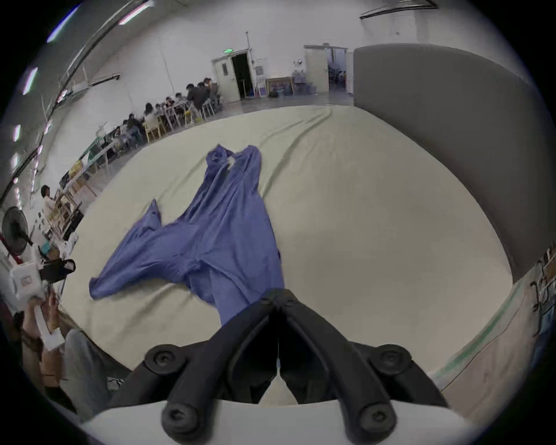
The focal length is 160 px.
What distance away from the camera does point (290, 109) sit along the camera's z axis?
0.974 m

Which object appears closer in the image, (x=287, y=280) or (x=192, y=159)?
(x=287, y=280)

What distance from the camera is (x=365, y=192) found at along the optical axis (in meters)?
0.354

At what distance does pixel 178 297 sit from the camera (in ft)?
0.793

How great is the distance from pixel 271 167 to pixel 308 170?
0.106 metres

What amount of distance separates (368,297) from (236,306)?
0.200 meters

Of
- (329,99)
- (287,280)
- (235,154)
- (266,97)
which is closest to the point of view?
(287,280)

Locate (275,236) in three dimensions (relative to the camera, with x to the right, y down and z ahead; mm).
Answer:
(-5, 25, 304)

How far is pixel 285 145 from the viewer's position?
1.794 ft

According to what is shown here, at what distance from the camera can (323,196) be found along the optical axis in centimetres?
35.9

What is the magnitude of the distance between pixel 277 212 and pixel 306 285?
6.36 inches

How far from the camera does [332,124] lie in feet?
2.230

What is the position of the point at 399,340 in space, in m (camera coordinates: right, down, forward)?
(0.178, 0.173, 0.156)

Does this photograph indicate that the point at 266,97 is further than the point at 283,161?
Yes

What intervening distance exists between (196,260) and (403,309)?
0.360 meters

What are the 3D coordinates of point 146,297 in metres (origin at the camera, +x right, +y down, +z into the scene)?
(-0.267, 0.150, 0.241)

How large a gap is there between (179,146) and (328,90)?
7190 millimetres

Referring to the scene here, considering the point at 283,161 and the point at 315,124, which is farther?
the point at 315,124

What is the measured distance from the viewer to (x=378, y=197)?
1.113ft

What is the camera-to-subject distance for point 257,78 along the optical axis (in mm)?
4604

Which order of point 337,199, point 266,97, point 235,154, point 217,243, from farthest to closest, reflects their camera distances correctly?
1. point 266,97
2. point 235,154
3. point 337,199
4. point 217,243

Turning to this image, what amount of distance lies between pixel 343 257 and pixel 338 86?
851.9 cm

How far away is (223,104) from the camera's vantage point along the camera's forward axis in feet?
16.892
